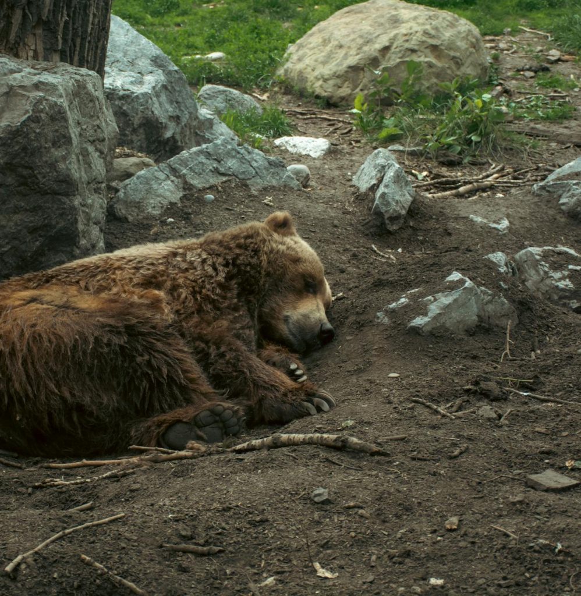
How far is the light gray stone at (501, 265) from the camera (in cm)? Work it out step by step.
Edges: (490, 253), (514, 275)
Physical span ≈ 25.0 cm
Span in the image = sqrt((514 - 490)^2 + (275 - 253)^2) = 33 px
Focal length ≈ 770 px
Depth = focal length * physical span / span in the image = 770 * 25.0 / 33 = 583.3 cm
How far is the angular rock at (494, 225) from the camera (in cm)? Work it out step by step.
Edges: (469, 220), (509, 223)
Physical span ≈ 38.1 cm
Span in the image = sqrt((509 - 469)^2 + (223 - 220)^2) = 40 px
Depth = focal length * physical span / span in the image = 770 * 38.1 / 40 = 733.4 cm
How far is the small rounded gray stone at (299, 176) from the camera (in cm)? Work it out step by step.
Edges: (288, 166), (307, 186)
Physical span ≈ 30.6 cm
Span in the image = sqrt((307 - 288)^2 + (186 - 166)^2) = 28 px
Depth = focal length * physical span / span in the image = 770 * 30.6 / 28 = 841.5 cm
